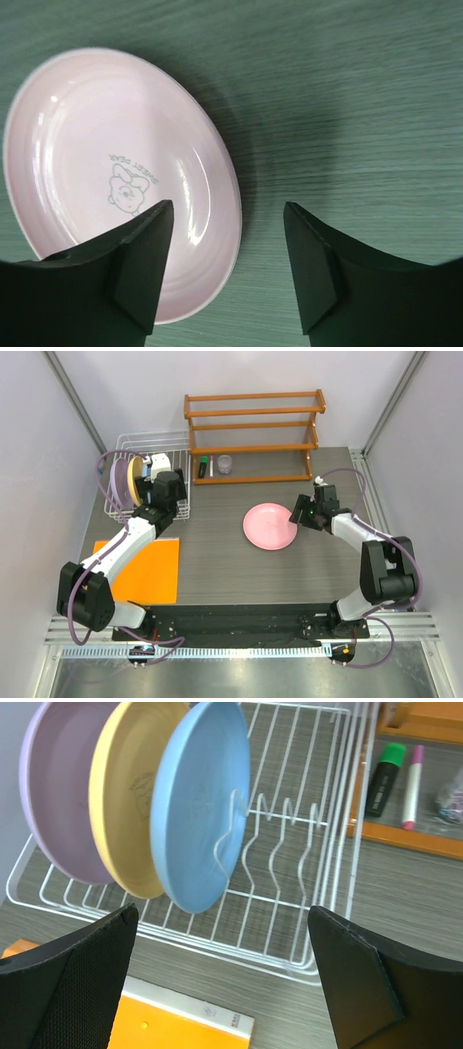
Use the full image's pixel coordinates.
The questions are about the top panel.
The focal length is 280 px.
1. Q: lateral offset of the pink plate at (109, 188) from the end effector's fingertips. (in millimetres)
95 millimetres left
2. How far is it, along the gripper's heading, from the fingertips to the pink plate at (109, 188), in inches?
about 2.0 inches
